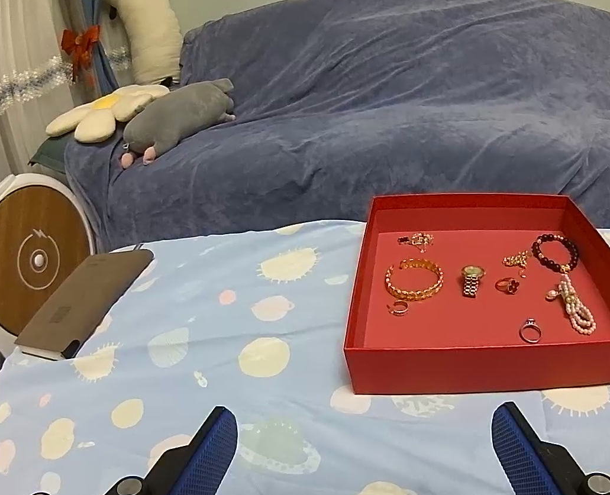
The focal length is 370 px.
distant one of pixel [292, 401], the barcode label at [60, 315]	barcode label at [60, 315]
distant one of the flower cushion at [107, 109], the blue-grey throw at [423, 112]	flower cushion
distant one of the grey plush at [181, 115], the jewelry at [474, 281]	grey plush
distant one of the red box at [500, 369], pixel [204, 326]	pixel [204, 326]
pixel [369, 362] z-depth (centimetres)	22.6
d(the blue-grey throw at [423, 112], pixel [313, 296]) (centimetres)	78.8
